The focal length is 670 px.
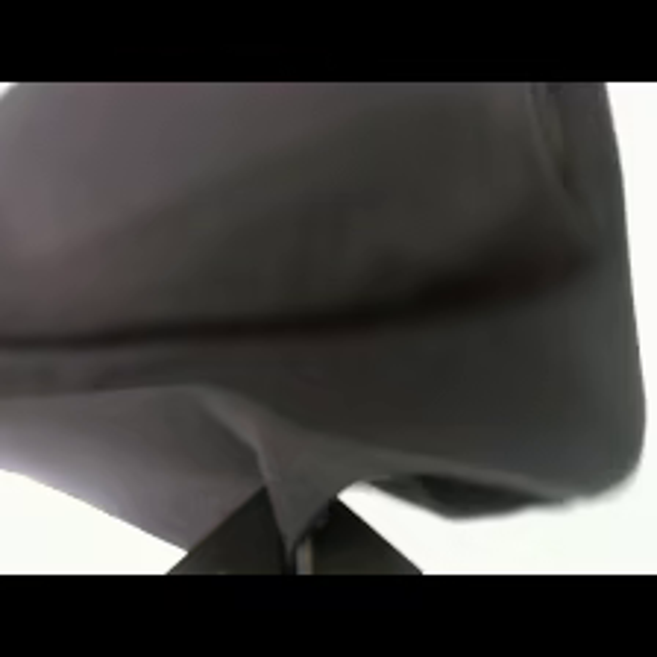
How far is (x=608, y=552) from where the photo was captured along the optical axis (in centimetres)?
22.7

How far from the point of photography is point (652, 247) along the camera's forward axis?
0.192m

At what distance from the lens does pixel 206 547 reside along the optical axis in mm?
142

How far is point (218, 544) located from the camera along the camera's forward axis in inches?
5.64
